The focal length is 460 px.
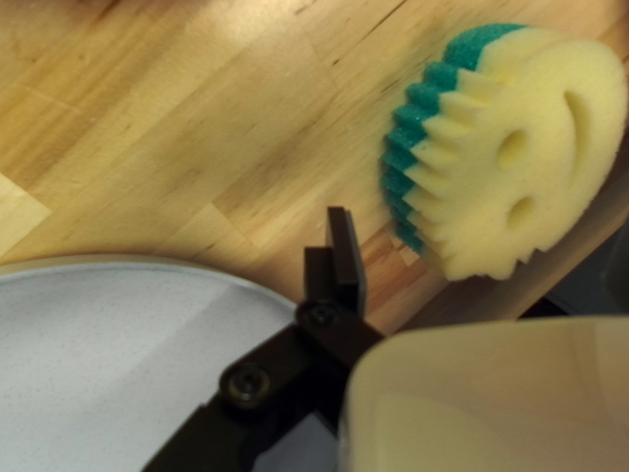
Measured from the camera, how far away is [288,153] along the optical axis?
0.178 m

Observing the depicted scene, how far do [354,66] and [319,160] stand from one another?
0.037 m

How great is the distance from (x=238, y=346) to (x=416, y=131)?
4.77 inches

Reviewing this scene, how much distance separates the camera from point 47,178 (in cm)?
14.1

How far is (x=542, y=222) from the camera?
20.8cm

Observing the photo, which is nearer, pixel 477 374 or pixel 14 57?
pixel 477 374

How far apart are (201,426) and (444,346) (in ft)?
0.156

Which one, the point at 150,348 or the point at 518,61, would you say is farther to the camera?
the point at 150,348

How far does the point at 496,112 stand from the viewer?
0.164 m

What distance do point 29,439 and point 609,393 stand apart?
0.661 ft

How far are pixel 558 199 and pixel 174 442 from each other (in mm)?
186

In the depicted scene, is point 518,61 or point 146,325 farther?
point 146,325

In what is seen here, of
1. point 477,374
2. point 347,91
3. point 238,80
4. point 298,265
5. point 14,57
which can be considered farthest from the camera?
point 298,265

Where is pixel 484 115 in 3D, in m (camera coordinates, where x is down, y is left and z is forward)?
(-0.041, -0.058, 0.162)

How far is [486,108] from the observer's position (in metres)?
0.161

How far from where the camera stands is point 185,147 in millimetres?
157

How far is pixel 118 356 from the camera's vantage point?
18.2 cm

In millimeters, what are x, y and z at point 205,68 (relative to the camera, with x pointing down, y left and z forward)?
(-54, 35, 148)

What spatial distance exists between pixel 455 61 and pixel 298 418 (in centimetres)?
14.2

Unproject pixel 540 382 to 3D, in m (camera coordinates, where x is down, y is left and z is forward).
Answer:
(0.022, -0.033, 0.070)

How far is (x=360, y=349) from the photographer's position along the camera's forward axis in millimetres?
94

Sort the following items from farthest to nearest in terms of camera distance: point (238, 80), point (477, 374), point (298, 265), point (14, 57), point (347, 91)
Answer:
point (298, 265) > point (347, 91) > point (238, 80) > point (14, 57) > point (477, 374)

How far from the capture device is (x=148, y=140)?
150 millimetres
